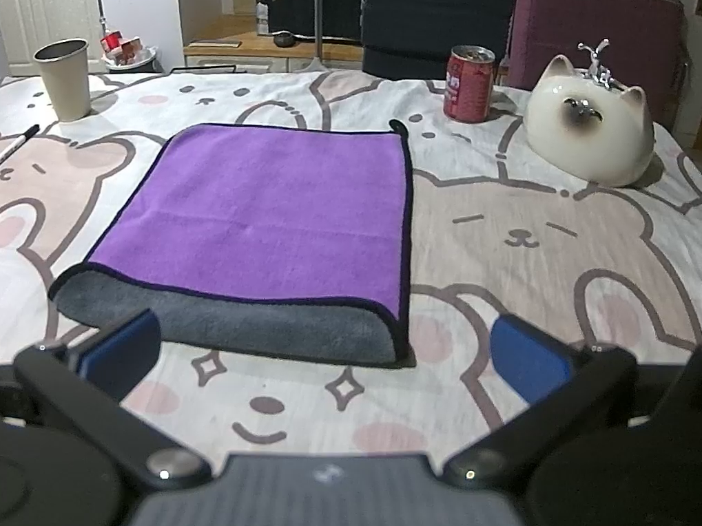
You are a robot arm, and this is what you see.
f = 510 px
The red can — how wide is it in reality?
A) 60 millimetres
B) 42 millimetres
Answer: A) 60 millimetres
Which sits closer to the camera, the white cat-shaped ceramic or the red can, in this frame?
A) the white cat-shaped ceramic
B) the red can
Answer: A) the white cat-shaped ceramic
